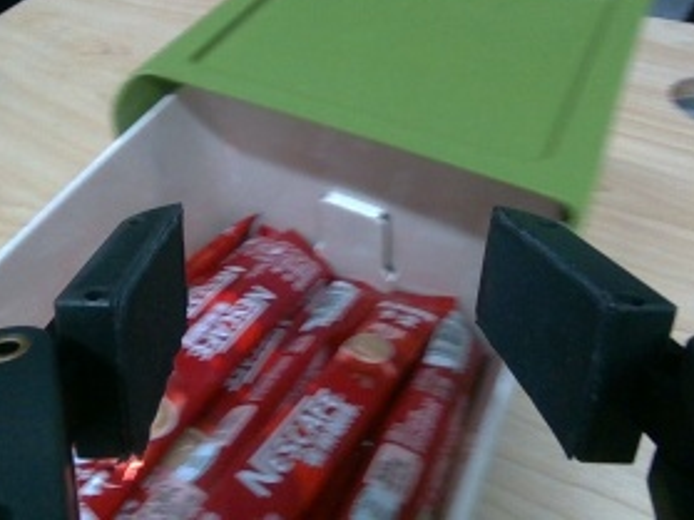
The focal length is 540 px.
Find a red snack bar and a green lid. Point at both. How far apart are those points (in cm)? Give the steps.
Red snack bar: pixel (436, 394), depth ≈ 16.9 cm
Green lid: pixel (444, 51), depth ≈ 17.7 cm
Gap in the image plane ≈ 11.0 cm
Depth gap = 17.7 − 16.9 = 0.8 cm
Total distance = √(gap in the image plane² + depth gap²) = √(11.0² + 0.8²) = 11.0 cm
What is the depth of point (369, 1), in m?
0.20
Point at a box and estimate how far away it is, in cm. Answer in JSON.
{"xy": [381, 98], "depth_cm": 16.4}
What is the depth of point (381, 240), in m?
0.20
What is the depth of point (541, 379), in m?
0.08
